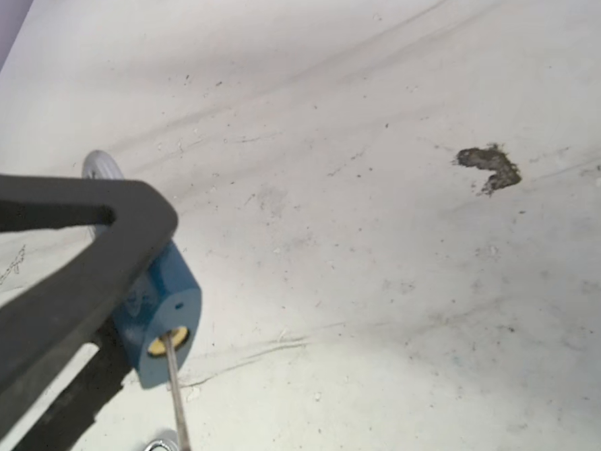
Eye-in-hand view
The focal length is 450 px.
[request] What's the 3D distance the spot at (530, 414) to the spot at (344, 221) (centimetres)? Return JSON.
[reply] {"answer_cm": 12.2}
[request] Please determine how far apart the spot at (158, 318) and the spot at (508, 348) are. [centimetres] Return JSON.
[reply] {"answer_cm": 19.2}
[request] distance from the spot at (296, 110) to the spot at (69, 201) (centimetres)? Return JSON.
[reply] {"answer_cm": 25.2}
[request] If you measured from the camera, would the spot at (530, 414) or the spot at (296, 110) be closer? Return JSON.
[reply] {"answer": "spot at (530, 414)"}
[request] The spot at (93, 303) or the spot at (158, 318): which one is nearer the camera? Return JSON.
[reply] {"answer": "spot at (93, 303)"}
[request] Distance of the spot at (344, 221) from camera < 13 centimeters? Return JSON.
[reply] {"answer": false}
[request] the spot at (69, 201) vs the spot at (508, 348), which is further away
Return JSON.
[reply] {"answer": "spot at (508, 348)"}
